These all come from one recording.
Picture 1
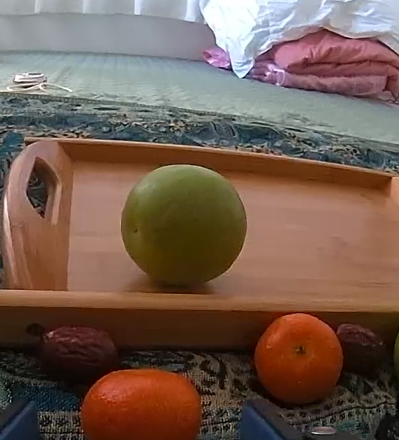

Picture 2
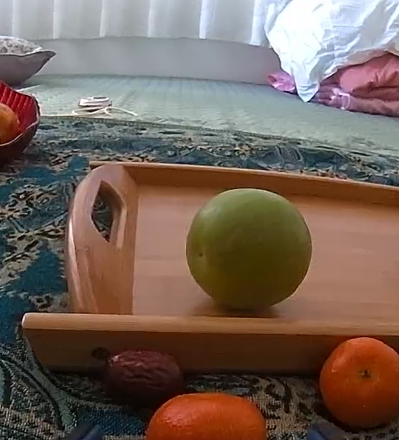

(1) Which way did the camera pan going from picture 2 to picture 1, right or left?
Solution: right
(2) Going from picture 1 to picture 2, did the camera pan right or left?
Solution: left
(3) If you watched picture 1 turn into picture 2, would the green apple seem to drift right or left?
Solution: right
